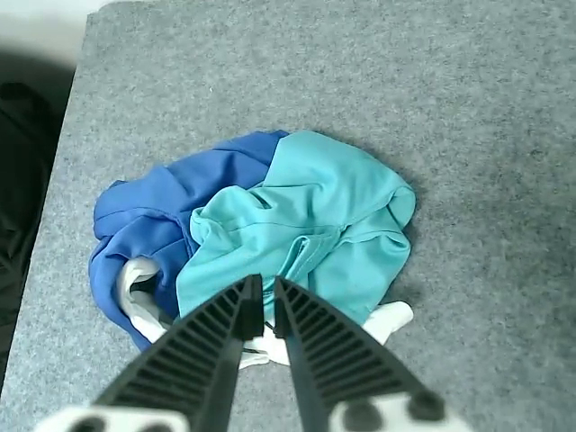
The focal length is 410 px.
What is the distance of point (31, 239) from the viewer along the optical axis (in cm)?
47.1

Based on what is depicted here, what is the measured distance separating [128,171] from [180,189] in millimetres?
153

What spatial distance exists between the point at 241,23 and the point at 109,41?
18.0 cm

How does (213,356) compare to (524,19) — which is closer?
(213,356)

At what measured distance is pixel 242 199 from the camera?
304 mm

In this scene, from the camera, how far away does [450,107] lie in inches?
13.54

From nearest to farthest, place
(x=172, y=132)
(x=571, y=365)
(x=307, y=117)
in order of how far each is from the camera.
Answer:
1. (x=571, y=365)
2. (x=307, y=117)
3. (x=172, y=132)

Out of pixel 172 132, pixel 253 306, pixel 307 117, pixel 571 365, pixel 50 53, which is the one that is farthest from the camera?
pixel 50 53

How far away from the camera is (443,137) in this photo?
1.113ft

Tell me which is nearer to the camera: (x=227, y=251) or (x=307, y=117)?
(x=227, y=251)

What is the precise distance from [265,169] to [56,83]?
571 millimetres

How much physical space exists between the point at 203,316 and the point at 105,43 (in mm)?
503

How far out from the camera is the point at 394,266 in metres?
0.301

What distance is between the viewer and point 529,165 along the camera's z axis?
1.025 ft

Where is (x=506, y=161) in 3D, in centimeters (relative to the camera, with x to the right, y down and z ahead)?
(17.2, -4.3, 31.8)

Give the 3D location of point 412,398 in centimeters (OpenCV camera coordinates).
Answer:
(2.4, 3.5, 7.8)

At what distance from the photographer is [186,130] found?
42.9 cm

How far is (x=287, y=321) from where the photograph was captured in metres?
0.112

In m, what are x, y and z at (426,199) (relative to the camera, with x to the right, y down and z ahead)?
(0.113, -0.014, 0.330)

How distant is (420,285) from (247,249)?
0.455 ft

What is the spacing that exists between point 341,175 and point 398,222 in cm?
6.0

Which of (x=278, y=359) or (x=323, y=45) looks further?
(x=323, y=45)

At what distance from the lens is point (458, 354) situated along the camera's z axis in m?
0.296
